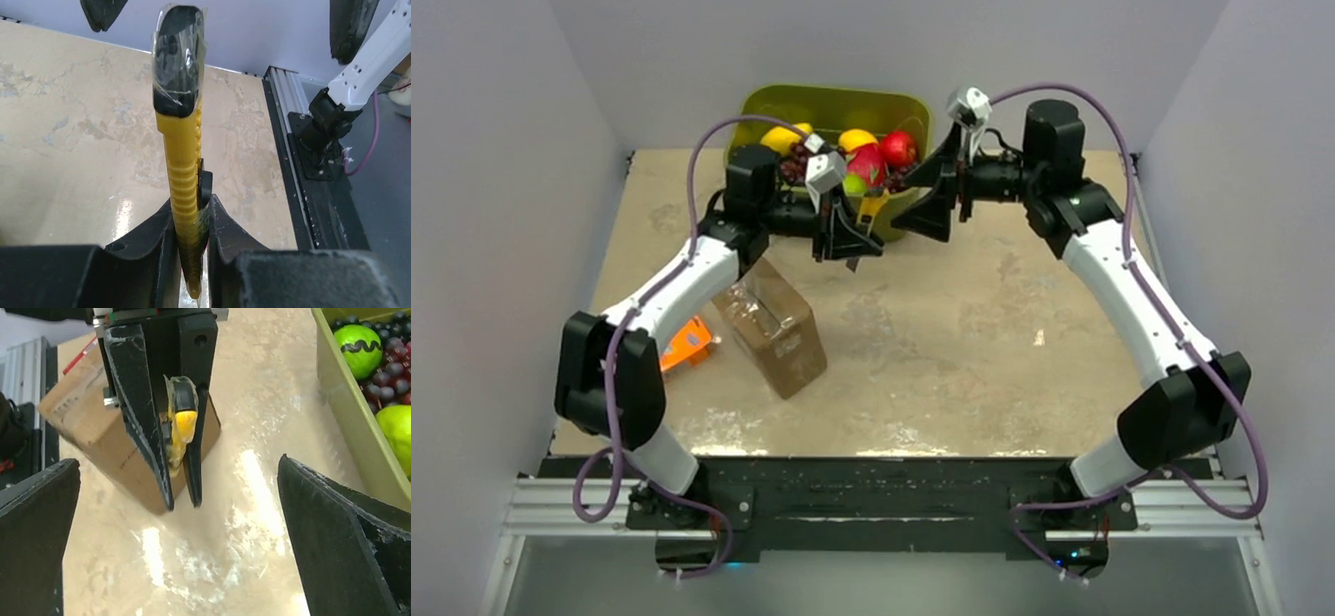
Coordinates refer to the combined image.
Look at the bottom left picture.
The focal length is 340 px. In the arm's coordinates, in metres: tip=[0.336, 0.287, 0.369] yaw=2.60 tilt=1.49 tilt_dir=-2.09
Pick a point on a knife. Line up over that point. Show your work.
Knife: at (183, 425)
Going straight down, the gripper lands at: (243, 592)
Gap right in the image: about 0.004 m
Gap up in the image: about 0.014 m
Image right, in the arm's axes = (cos(yaw), sin(yaw)) = (cos(2.60), sin(2.60)) = (-0.857, 0.516)
Image up, in the arm's axes = (-sin(yaw), cos(yaw)) = (-0.516, -0.857)
Move = gap right * image right + gap up * image up = 0.004 * (-0.857, 0.516) + 0.014 * (-0.516, -0.857) = (-0.011, -0.010) m
Target = tip + move = (0.336, 0.287) + (-0.011, -0.010) = (0.325, 0.277) m
Length of the move = sqrt((-0.011)^2 + (-0.010)^2) = 0.015 m
Already lined up (within 0.02 m)? 0.015 < 0.02, so yes
